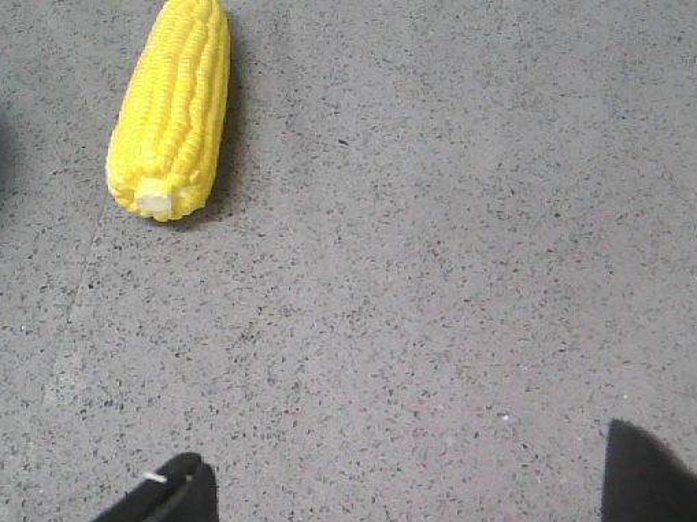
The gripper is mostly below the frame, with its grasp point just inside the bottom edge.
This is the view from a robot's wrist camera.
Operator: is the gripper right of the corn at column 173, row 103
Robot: yes
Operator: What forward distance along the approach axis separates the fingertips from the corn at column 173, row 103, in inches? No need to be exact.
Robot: 10
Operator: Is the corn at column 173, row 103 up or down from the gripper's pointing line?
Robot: up
